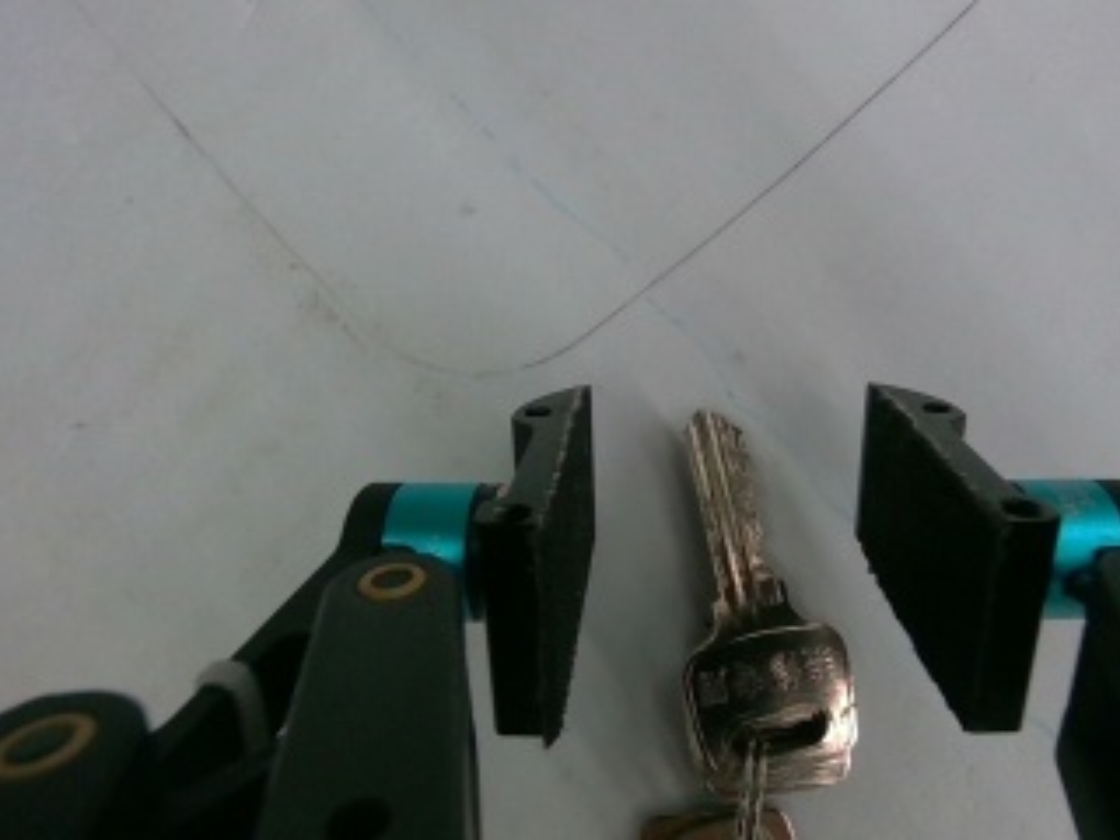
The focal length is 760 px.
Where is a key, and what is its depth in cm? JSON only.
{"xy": [768, 677], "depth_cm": 10.6}
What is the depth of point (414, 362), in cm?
12.0
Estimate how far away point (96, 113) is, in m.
0.126
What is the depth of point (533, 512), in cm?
6.9
